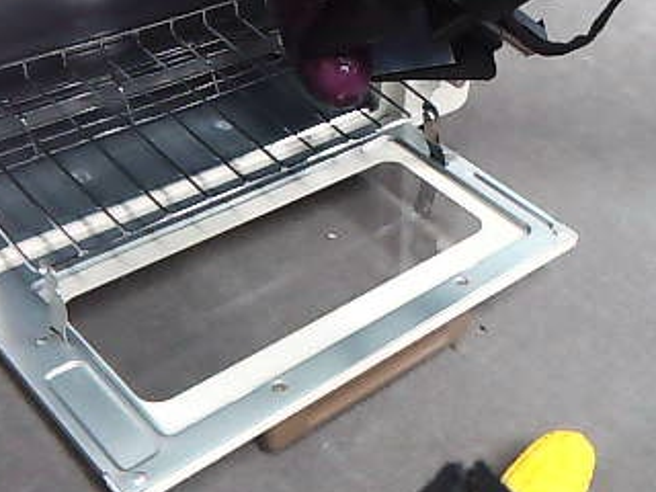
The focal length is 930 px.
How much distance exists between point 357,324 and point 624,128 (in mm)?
336

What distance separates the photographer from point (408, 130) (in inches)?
23.71

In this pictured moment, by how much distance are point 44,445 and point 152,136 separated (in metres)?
0.228

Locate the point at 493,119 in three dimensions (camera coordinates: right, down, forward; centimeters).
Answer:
(12.4, -9.6, 69.8)

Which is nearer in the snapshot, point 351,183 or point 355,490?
point 355,490

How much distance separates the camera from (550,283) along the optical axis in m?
0.566

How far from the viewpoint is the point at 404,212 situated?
61.3 cm

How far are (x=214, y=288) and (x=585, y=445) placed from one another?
0.236 meters

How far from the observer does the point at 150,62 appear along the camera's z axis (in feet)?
2.201

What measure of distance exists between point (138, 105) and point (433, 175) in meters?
0.203

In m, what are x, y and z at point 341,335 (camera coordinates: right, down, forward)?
(0.006, 0.044, 0.465)

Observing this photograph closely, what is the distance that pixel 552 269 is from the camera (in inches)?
22.67

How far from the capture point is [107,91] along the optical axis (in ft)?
2.119

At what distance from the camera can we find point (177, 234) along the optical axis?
0.526 m

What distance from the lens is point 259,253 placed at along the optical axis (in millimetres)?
580

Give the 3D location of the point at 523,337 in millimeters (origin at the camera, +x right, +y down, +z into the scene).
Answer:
(114, 53, 532)

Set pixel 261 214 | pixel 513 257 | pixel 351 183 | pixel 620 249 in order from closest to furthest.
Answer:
pixel 513 257 → pixel 261 214 → pixel 620 249 → pixel 351 183

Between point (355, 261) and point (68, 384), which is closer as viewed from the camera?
point (68, 384)

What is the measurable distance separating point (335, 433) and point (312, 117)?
251 mm

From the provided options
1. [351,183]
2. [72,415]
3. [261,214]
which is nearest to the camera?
[72,415]

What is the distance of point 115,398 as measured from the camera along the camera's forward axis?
43.2 cm

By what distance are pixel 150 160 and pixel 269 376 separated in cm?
21.2

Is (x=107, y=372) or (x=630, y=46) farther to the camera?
(x=630, y=46)
